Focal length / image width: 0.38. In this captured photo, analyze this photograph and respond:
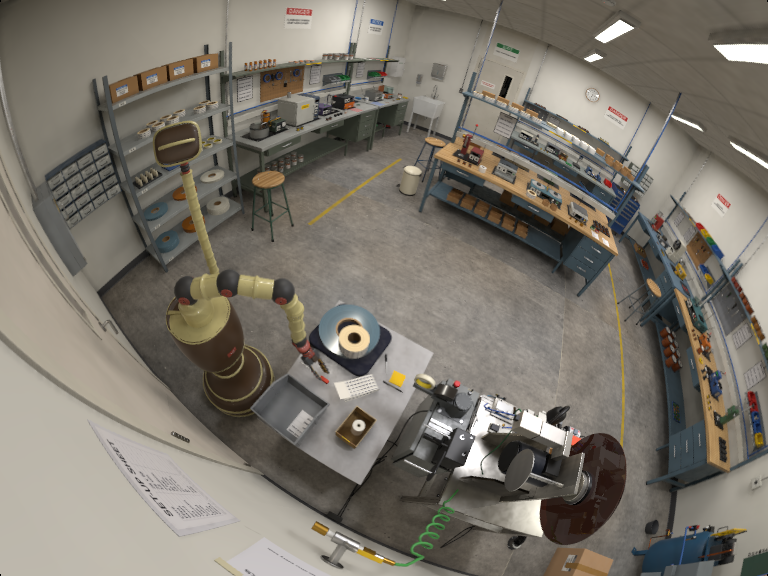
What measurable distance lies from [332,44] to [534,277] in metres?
4.399

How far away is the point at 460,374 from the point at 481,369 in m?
0.218

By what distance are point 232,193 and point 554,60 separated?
244.17 inches

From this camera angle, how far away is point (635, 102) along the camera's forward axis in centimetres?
325.9

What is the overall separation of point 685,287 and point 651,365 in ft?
4.604

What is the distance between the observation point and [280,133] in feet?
9.327

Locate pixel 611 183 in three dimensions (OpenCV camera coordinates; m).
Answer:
(4.700, -2.159, 4.389)

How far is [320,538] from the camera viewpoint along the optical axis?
0.721 m

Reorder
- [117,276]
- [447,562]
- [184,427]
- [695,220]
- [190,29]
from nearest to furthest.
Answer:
[184,427], [447,562], [190,29], [117,276], [695,220]

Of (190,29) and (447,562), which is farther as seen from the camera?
(190,29)

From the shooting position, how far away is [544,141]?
4.917 metres

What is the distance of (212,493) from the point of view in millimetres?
475

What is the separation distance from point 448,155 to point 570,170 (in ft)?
10.643

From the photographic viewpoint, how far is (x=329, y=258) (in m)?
2.891

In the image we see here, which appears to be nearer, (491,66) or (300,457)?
(300,457)

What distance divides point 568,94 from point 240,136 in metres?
5.852

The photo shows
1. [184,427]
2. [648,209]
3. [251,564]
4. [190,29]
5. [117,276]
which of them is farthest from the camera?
[648,209]

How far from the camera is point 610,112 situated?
3.719 metres

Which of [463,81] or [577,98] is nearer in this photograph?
[577,98]

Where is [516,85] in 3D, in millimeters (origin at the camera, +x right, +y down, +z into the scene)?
(2694, -4117, 4426)

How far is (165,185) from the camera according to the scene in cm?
229.4

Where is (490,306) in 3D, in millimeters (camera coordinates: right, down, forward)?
(1107, 192, 2859)

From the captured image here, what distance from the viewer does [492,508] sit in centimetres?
100.4
